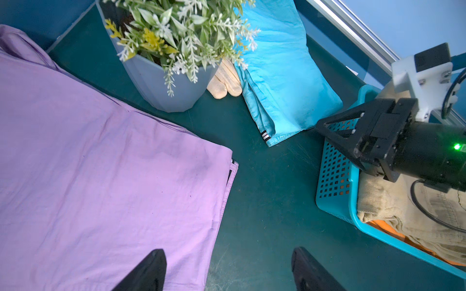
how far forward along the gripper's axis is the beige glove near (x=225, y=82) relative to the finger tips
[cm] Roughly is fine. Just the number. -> 27
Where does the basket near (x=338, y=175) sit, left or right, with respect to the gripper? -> right
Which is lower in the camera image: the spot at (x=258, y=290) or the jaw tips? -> The spot at (x=258, y=290).
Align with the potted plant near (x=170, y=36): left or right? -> left
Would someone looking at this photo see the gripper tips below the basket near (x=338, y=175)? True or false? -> True.
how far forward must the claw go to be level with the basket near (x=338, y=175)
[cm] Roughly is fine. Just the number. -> 17
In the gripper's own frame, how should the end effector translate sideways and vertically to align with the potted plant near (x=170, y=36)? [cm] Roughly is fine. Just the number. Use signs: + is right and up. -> [-5, 10]
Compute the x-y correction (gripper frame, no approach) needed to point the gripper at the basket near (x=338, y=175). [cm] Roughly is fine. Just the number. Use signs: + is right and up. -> [19, -8]
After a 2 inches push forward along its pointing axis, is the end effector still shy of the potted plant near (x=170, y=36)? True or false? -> True.
